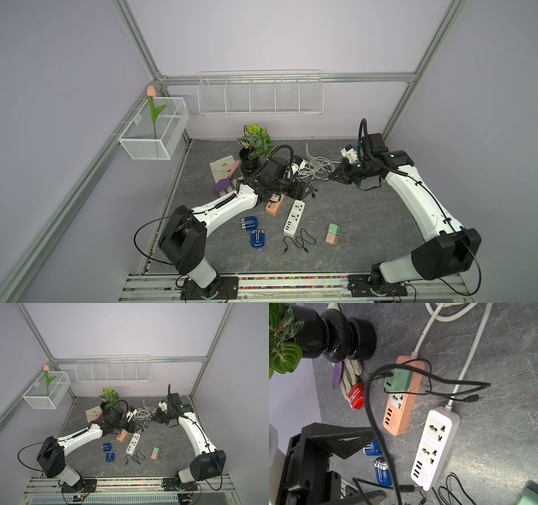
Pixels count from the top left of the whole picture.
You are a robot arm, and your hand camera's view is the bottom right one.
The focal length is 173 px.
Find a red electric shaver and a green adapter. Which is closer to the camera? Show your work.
Red electric shaver: at (357, 396), depth ≈ 46.3 cm
Green adapter: at (398, 379), depth ≈ 30.2 cm
Comparison: 30.2 < 46.3
Closer to the camera: green adapter
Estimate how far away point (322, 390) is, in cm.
67.7
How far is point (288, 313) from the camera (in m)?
0.24
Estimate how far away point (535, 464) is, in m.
0.24
